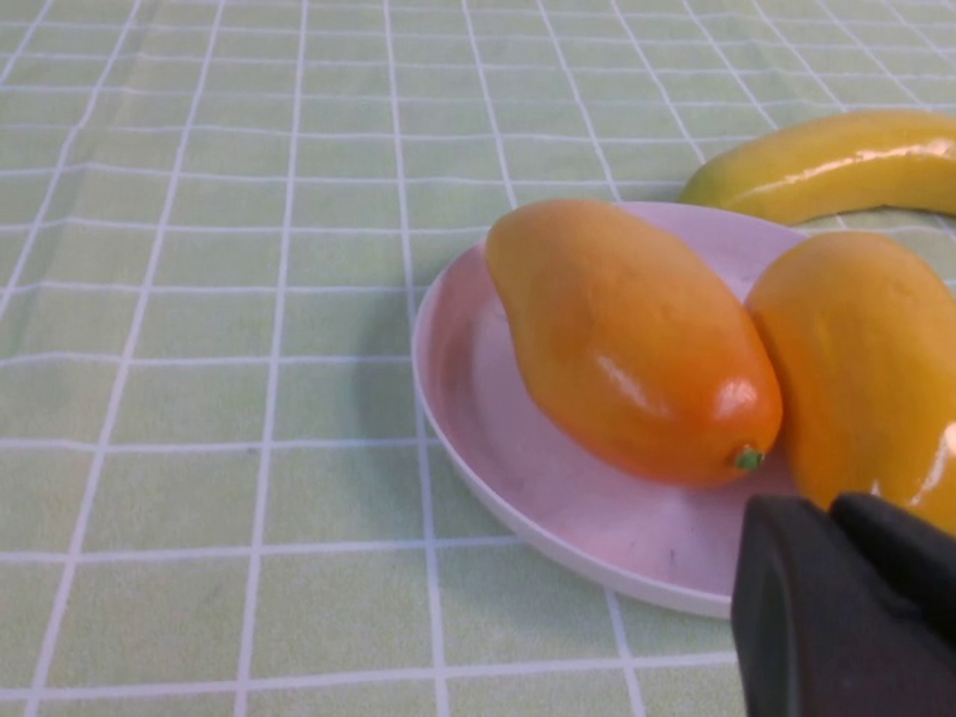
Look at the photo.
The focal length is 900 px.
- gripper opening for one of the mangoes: 6.8 centimetres
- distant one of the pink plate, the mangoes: the pink plate
